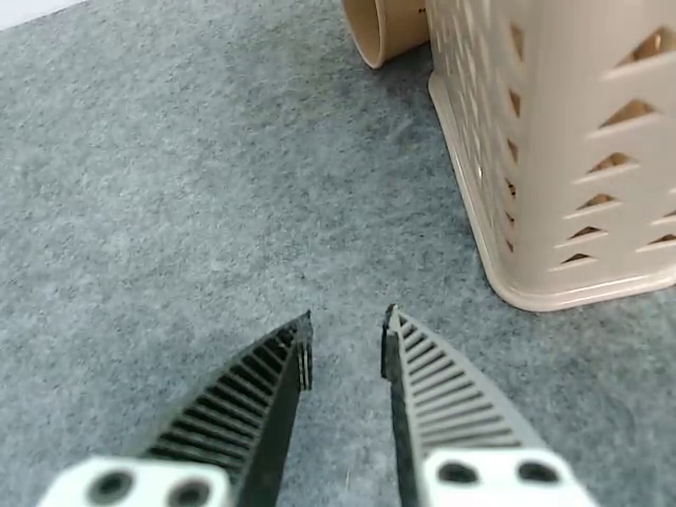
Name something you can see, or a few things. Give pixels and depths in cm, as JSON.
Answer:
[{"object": "basket", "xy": [548, 158], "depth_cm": 10.7}]

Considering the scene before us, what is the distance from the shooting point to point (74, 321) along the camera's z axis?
22.6 cm

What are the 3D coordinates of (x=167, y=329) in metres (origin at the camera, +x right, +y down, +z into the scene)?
(-0.074, 0.034, 0.211)

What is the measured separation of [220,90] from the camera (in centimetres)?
29.1

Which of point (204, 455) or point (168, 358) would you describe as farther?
point (168, 358)

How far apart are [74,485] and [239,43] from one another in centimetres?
29.6

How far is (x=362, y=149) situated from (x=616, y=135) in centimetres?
14.7

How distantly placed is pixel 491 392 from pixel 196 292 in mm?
153

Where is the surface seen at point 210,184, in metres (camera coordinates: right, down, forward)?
(-0.065, -0.036, 0.251)

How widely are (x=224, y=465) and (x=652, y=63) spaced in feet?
0.337

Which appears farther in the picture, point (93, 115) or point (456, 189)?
point (93, 115)

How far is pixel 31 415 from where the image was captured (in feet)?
0.673

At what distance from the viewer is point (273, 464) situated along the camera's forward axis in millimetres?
97

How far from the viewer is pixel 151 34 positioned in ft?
1.140

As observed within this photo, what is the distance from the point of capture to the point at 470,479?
7.7 centimetres

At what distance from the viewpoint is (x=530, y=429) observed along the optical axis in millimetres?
86

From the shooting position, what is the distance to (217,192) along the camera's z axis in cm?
24.7

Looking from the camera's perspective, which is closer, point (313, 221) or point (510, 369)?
point (510, 369)
